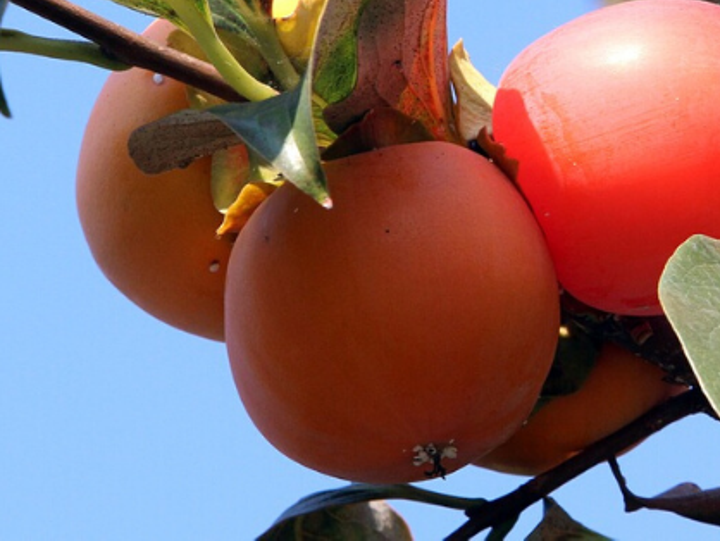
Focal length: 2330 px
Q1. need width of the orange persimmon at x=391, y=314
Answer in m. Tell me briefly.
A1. Around 0.068 meters across.

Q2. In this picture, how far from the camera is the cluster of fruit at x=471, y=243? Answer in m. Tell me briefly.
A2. About 0.454 meters from the camera.

